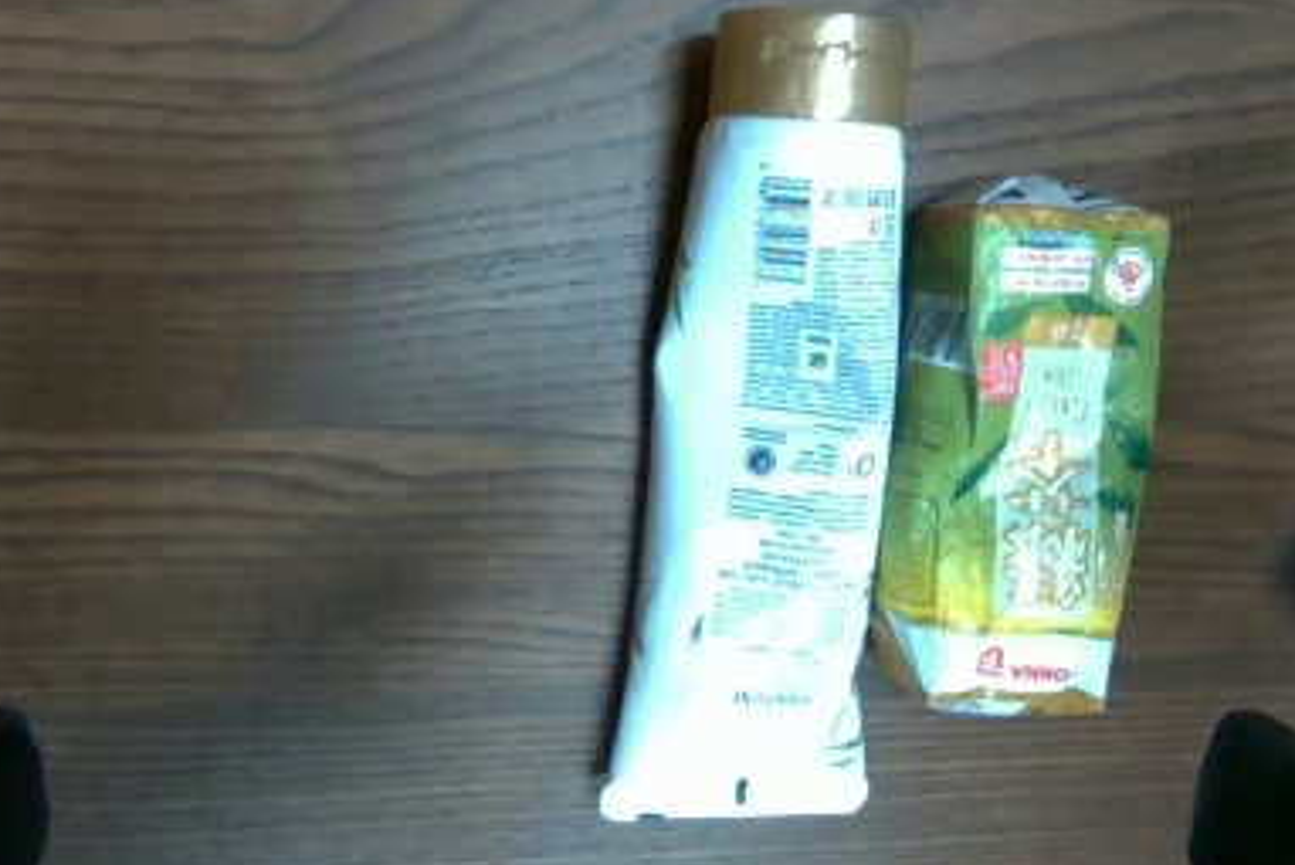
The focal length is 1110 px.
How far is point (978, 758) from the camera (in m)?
0.32
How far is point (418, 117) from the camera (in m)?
0.28
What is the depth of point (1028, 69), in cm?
30.7
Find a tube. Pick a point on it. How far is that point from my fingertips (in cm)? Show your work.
Where the fingertips would meet: pixel (589, 774), depth ≈ 9.5 cm
Tube: pixel (737, 747), depth ≈ 28.6 cm
Forward = object depth − fingertip depth = 28.6 − 9.5 = 19.1 cm
Right of the fingertips ≈ 3.6 cm
Down from the fingertips ≈ 6.1 cm
Total distance = √(forward² + right² + down²) = √(19.1² + 3.6² + 6.1²) = 20.4 cm
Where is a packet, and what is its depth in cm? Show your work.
Position in the image: (1022, 452)
Edges: (895, 433), (1151, 461)
Size in the image = √((1151 − 895)² + (461 − 433)²) = 258 px
Actual size ≈ 6.4 cm
Depth = focal length × actual size / size in the image = 1110 × 6.4 / 258 = 27.5 cm
